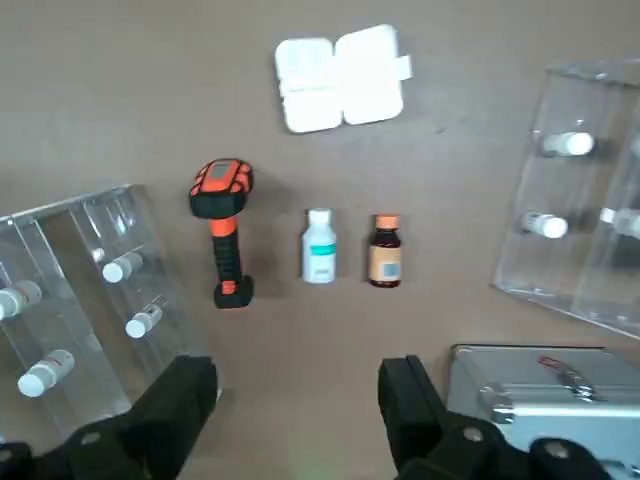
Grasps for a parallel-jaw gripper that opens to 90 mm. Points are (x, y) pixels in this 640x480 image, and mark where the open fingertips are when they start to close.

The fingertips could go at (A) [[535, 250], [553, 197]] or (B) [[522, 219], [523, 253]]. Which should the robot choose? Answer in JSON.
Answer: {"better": "A", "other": "misses"}

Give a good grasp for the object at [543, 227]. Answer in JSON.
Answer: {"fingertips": [[534, 240], [550, 206]]}

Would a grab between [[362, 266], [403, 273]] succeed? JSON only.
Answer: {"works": true}

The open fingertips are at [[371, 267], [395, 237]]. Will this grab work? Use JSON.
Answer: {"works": false, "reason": "too_narrow"}

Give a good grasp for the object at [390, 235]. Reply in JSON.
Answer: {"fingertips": [[362, 248], [405, 248]]}

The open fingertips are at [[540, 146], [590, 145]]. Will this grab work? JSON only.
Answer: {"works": true}

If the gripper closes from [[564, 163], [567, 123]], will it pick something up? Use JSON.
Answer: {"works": true}

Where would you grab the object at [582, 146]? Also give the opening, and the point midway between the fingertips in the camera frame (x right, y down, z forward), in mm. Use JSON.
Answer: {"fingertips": [[563, 162], [567, 125]], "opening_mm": 47, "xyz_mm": [316, -130, 499]}

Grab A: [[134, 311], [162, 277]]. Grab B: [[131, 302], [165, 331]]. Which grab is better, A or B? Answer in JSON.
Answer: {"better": "B", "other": "finger_hits_object"}

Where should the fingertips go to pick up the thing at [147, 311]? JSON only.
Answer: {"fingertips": [[133, 308], [158, 331]]}

